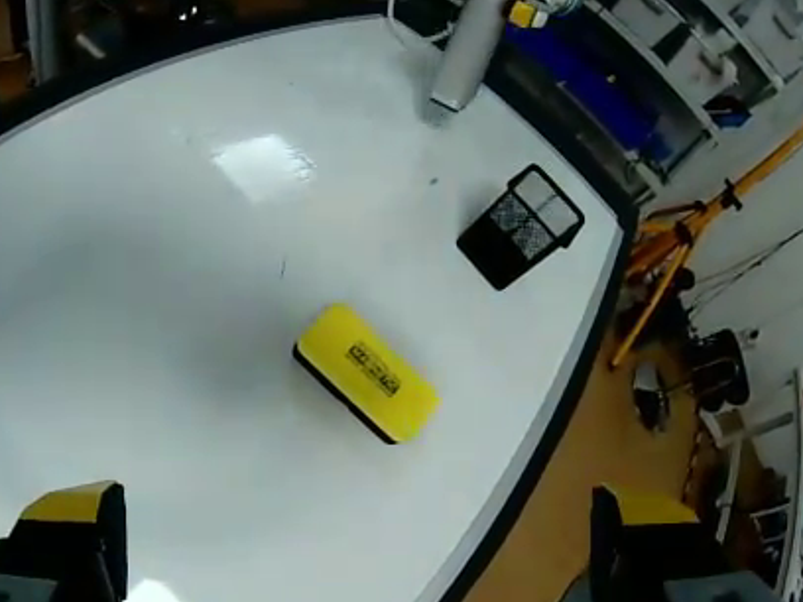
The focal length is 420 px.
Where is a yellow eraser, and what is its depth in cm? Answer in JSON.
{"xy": [341, 351], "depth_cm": 29.6}
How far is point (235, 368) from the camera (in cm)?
28.7
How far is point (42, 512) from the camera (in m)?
0.06
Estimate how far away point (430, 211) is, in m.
0.43
